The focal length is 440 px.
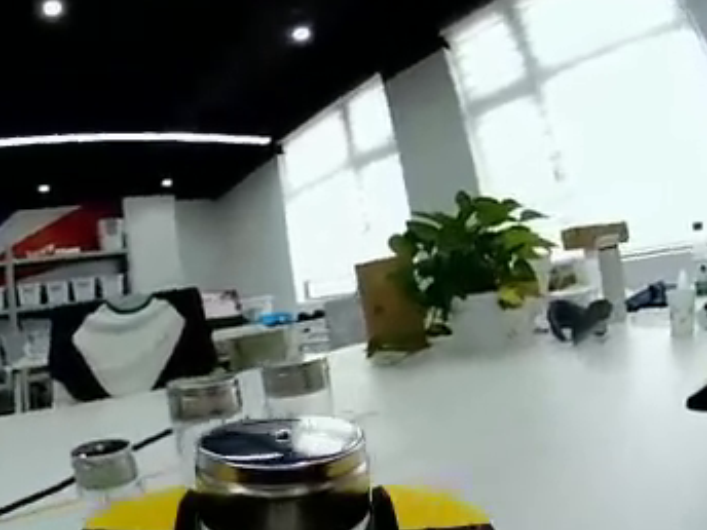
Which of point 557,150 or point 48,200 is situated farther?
point 48,200

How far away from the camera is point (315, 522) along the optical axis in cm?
8.6

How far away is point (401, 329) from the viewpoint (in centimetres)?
112.8

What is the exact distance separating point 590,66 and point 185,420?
8.767 feet

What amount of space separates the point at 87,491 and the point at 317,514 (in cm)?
21.4

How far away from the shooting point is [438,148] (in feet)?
9.769

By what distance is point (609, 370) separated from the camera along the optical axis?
573mm

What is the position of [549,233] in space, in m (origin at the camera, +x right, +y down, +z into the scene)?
(1.187, -0.206, 2.412)

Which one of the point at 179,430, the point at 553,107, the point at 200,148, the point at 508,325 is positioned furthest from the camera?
the point at 200,148

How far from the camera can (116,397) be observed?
873 mm

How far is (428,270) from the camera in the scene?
1.008 m

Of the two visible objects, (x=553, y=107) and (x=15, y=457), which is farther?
(x=553, y=107)

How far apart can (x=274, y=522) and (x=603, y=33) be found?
277.3 centimetres

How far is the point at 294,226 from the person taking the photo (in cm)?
451.9

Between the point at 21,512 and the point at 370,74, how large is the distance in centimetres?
367.2

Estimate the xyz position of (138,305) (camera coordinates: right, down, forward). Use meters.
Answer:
(-0.595, 0.106, 1.094)

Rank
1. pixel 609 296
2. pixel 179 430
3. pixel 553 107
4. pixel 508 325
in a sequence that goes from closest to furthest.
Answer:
pixel 179 430 → pixel 508 325 → pixel 609 296 → pixel 553 107

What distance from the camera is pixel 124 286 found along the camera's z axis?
4.516m

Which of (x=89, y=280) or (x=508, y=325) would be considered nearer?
(x=508, y=325)

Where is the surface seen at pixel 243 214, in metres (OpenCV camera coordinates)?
(-1.373, -0.648, 5.309)

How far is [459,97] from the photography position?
2.790 meters

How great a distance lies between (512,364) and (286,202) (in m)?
4.059

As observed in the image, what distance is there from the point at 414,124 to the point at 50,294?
13.456 ft
